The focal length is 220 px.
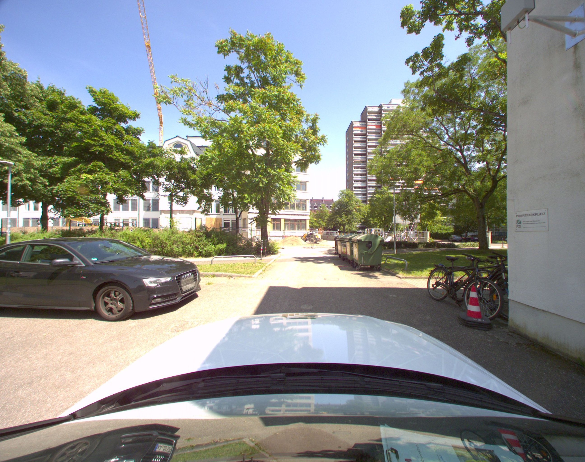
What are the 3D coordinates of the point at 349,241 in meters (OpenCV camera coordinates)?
(2.46, 0.54, 10.09)

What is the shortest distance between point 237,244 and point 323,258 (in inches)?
222

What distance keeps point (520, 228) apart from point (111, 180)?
55.6ft

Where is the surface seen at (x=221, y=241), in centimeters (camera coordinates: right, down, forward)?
(-472, 73, 1381)

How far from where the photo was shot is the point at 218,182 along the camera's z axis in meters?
14.6

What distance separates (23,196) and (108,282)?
1445 centimetres

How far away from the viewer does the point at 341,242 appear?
1202 cm

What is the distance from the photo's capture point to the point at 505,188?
129 inches

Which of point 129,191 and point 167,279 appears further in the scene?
point 129,191

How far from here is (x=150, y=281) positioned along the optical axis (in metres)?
3.83

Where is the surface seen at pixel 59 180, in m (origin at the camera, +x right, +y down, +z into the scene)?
(-14.34, -2.96, 13.24)

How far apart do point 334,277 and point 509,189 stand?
4.91 meters

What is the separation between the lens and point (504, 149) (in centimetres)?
336

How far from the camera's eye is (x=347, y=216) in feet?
180

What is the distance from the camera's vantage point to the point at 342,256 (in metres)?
12.2

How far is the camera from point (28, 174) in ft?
37.0

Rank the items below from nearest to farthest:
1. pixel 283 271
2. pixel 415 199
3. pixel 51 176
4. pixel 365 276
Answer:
pixel 365 276 < pixel 283 271 < pixel 51 176 < pixel 415 199

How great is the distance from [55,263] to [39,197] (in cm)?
1351

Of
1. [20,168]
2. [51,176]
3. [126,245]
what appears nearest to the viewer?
[126,245]

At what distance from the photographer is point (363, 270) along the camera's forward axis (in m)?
8.70

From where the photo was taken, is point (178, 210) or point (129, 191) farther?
point (178, 210)

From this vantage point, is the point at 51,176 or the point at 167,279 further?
the point at 51,176

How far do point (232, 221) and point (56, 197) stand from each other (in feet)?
143
